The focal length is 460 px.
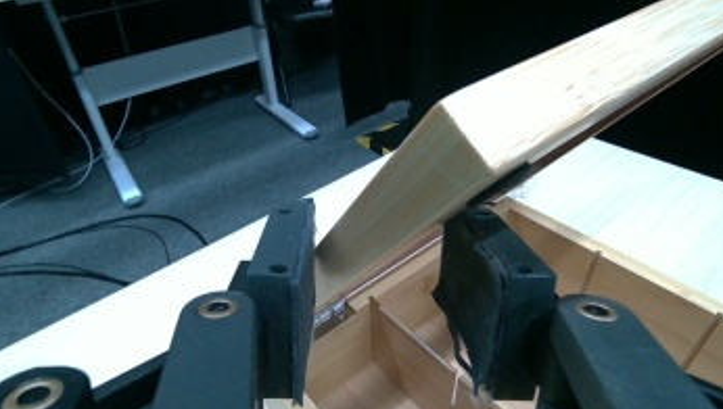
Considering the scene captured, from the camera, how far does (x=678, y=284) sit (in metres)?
0.275

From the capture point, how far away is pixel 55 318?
113.0 cm

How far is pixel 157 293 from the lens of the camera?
0.389 m

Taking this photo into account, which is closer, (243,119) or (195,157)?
(195,157)

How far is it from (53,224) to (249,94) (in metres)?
1.110

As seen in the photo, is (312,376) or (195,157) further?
(195,157)

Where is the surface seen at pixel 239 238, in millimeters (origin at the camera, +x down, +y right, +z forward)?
(34, -122, 444)

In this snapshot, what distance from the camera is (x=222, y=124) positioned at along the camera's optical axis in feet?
6.573

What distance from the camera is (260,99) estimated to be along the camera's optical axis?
6.961ft

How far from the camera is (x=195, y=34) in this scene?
5.880 ft

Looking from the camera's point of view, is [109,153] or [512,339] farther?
[109,153]

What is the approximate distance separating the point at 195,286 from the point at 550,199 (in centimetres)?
35.8

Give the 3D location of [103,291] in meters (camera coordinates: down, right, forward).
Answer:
(0.239, -0.713, 1.209)

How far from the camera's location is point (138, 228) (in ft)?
4.670

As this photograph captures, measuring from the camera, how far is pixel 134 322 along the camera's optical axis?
0.364 meters

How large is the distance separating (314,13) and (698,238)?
185.6 cm

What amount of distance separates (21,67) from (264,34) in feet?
2.880

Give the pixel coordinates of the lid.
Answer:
(567, 90)
